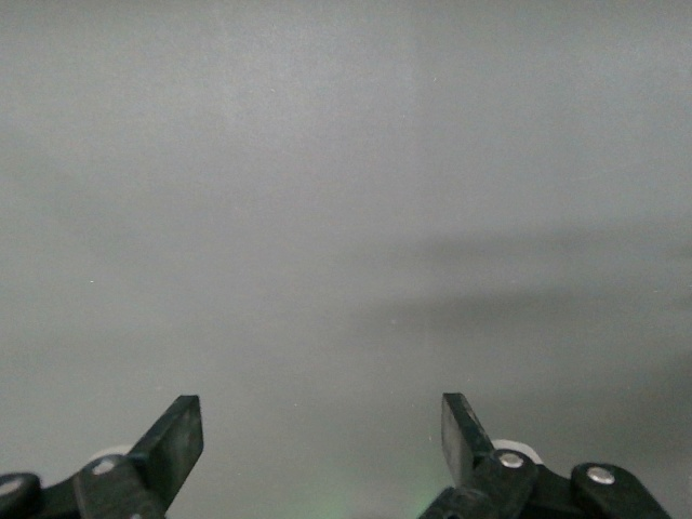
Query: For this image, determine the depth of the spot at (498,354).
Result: approximately 54.2 centimeters
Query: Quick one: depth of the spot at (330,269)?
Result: approximately 52.3 centimeters
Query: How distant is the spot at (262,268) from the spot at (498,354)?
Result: approximately 32.4 centimeters
